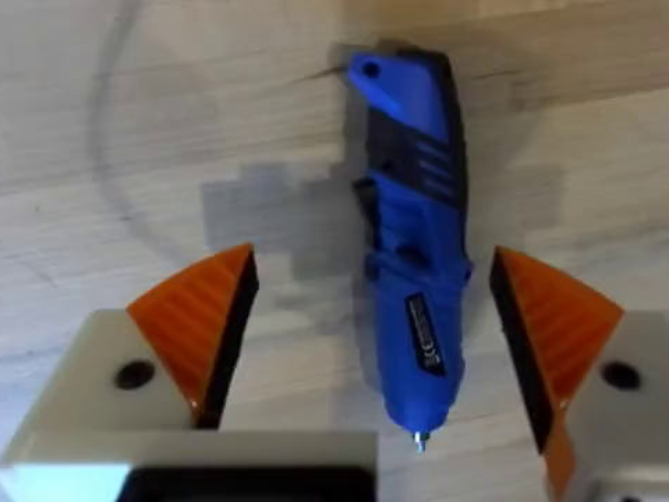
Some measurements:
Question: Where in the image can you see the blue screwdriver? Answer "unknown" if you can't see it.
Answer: 411,321

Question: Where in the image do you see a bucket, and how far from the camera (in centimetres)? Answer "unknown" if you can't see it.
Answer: unknown

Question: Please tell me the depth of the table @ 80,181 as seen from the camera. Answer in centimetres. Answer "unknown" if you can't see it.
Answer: about 24.4 centimetres

